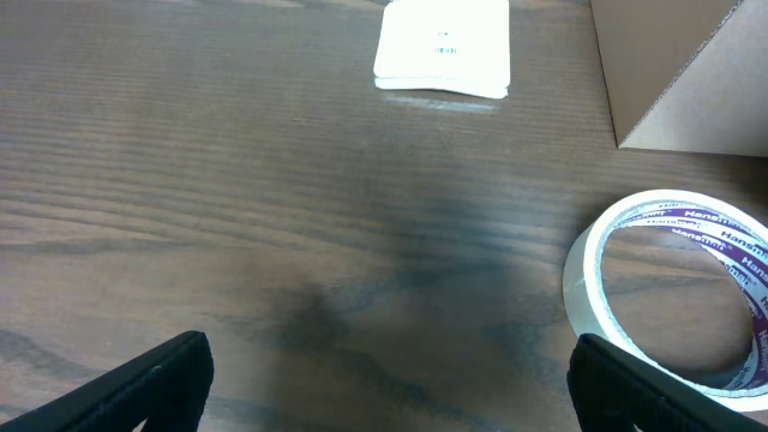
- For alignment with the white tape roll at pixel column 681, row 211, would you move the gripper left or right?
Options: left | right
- right
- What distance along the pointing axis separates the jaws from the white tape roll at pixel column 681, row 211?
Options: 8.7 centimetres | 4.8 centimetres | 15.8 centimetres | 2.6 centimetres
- 8.7 centimetres
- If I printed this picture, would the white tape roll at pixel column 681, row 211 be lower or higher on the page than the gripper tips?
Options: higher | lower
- higher
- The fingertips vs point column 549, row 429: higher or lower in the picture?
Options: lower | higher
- higher
